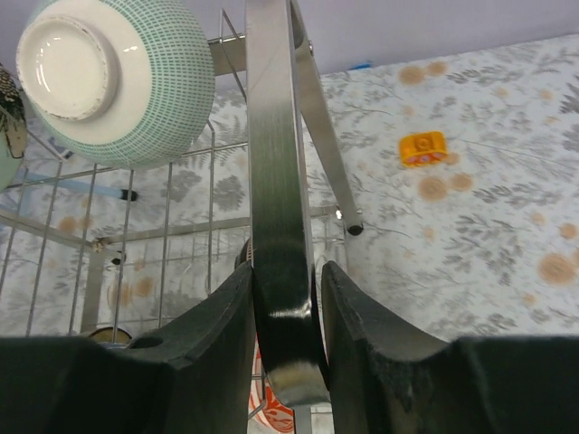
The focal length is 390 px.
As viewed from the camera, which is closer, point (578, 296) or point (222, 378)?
point (222, 378)

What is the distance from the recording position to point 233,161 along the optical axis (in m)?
0.649

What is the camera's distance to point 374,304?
9.9cm

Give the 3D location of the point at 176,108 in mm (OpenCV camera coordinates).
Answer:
(-63, -60, 217)

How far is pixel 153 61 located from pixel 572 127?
1.880 ft

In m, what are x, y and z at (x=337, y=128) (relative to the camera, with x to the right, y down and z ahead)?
(0.077, -0.140, 0.625)

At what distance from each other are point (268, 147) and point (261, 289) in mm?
52

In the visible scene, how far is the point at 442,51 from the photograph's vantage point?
0.626 m

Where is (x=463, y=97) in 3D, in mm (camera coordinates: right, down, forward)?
(265, -182, 592)

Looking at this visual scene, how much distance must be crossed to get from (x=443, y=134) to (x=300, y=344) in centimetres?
53.2

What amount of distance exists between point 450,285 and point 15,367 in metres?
0.528

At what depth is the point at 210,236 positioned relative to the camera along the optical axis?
0.588 metres

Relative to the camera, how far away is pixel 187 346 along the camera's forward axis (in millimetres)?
70

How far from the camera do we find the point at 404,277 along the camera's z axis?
51.8cm

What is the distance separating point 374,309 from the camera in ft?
0.311

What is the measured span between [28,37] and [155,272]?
46.1 centimetres

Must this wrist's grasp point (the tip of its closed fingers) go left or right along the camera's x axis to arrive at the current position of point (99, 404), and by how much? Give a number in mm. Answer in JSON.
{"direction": "left", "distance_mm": 17}

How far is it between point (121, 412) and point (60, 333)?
688 millimetres

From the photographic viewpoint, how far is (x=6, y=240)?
0.705 m

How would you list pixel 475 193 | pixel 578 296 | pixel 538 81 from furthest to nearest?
pixel 538 81
pixel 475 193
pixel 578 296

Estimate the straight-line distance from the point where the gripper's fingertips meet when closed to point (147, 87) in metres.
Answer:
0.127

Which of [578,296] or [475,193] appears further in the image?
[475,193]

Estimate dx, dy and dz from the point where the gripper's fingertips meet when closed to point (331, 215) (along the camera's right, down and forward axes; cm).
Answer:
(6.1, -2.2, 42.5)

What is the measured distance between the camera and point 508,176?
0.533 m

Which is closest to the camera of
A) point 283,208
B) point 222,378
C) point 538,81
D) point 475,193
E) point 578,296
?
point 222,378

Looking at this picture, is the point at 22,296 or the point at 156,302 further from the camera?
the point at 22,296

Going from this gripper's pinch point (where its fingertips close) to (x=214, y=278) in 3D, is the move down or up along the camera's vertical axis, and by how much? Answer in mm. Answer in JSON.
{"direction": "down", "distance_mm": 71}
